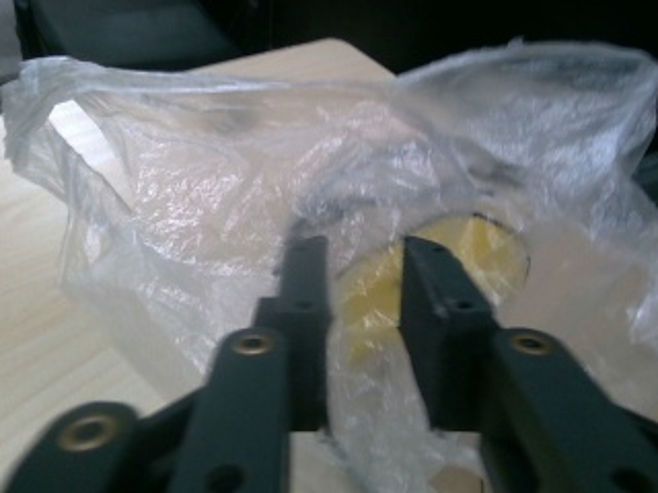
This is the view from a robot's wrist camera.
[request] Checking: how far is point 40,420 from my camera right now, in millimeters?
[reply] roughly 226 mm
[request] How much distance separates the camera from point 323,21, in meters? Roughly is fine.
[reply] roughly 1.25 m
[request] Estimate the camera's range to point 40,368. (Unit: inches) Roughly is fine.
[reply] roughly 9 in
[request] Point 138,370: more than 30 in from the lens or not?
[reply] no
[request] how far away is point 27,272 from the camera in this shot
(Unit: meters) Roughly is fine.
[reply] roughly 0.27 m
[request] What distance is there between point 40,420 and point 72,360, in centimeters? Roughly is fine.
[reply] roughly 3 cm
